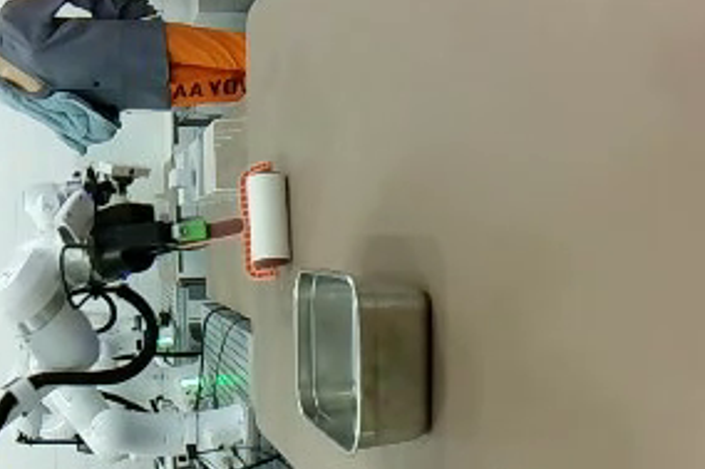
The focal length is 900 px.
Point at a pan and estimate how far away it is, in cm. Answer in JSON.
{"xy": [366, 361], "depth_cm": 58.5}
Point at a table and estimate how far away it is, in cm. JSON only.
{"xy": [698, 26], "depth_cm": 32.0}
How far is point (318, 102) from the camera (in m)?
0.889
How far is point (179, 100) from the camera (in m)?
3.598
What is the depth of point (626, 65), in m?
0.373
